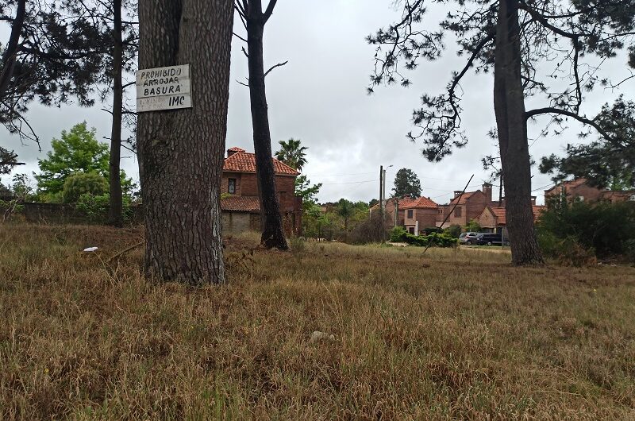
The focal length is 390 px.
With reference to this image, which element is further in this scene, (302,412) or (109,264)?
(109,264)

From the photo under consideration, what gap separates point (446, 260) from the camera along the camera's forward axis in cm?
1137

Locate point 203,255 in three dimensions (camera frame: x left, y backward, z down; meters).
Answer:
(1.11, -3.84, 0.44)

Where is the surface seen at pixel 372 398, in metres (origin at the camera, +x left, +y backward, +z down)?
(-0.26, -1.85, 0.88)

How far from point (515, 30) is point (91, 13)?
11645 mm

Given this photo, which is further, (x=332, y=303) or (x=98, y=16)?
(x=98, y=16)

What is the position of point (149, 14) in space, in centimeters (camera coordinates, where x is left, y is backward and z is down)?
(169, -398, -197)

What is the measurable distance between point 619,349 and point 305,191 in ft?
114

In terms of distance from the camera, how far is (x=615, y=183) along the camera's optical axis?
1264 cm

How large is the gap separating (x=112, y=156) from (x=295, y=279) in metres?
10.5

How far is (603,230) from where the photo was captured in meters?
13.8

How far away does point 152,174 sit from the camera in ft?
12.3

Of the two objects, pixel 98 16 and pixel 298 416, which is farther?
pixel 98 16

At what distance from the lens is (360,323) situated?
2.72 meters

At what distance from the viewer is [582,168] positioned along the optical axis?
456 inches

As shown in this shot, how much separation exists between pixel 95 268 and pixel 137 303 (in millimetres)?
1331

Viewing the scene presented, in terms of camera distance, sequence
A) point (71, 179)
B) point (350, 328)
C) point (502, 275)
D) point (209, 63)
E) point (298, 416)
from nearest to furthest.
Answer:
point (298, 416)
point (350, 328)
point (209, 63)
point (502, 275)
point (71, 179)

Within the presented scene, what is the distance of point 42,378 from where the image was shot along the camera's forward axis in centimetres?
178

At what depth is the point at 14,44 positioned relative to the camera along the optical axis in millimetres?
10359

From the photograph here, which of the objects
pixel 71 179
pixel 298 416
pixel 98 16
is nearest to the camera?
pixel 298 416

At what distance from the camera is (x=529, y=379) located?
6.97 feet

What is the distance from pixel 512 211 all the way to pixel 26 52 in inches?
528

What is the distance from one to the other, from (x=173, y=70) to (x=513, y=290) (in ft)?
16.1
